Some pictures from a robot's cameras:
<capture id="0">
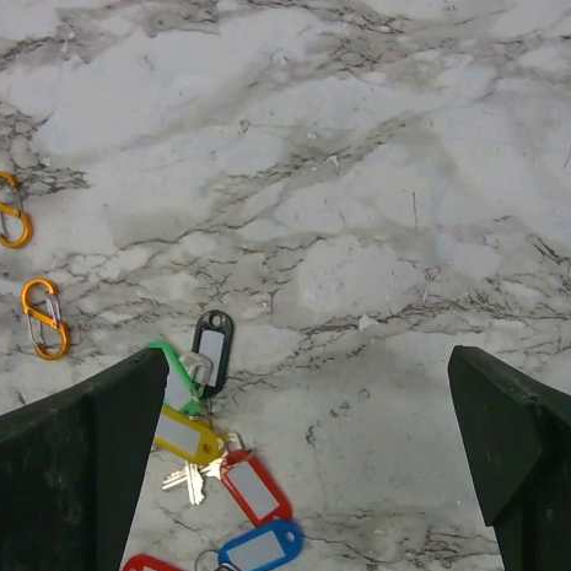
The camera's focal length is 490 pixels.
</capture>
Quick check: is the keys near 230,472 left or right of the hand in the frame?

left

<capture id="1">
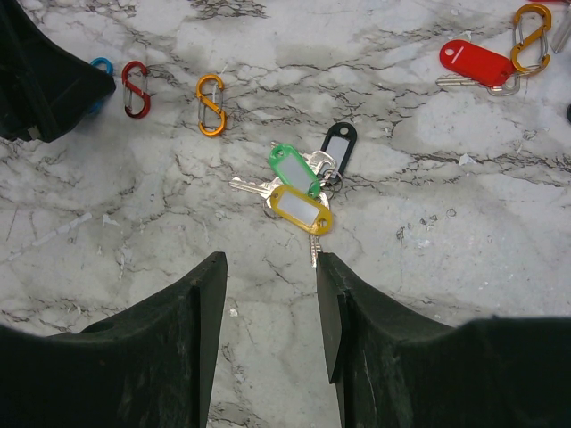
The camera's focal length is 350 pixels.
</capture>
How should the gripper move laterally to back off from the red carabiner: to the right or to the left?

right

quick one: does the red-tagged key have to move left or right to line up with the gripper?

left

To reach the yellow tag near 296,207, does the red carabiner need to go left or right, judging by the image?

right

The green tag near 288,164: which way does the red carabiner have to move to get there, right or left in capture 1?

right

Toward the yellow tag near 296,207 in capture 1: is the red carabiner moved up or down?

down

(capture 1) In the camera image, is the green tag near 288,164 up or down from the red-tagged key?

down

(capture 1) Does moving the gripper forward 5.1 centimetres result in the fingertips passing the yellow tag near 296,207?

no

